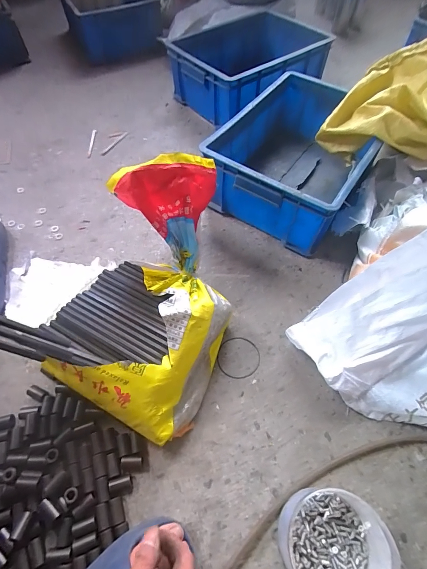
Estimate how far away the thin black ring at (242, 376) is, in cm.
53.2
